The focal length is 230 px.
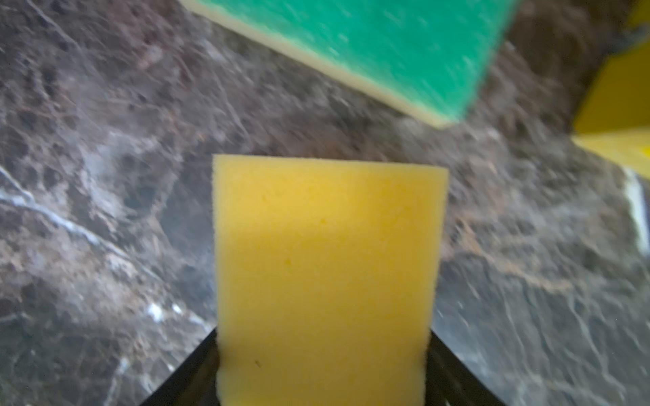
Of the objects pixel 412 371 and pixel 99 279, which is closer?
pixel 412 371

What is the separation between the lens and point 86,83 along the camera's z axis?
0.326 ft

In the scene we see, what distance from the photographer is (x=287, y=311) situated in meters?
0.069

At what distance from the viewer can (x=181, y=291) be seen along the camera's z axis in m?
0.108

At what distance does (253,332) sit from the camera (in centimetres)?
7.0

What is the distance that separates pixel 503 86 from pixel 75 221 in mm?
198

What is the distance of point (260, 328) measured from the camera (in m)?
0.070

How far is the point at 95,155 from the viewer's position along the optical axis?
0.103 metres

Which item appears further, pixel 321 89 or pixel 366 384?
pixel 321 89

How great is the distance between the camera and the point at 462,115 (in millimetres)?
95

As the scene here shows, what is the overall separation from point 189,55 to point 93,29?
4.2 centimetres

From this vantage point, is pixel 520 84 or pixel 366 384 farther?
pixel 520 84

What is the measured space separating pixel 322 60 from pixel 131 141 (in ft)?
0.295

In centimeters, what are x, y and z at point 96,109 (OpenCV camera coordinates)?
(-9.8, -3.6, 10.0)

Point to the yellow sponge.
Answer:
(326, 264)

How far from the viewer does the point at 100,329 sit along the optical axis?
0.112 meters

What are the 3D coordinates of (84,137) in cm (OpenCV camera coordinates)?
(-10.5, -2.4, 10.2)
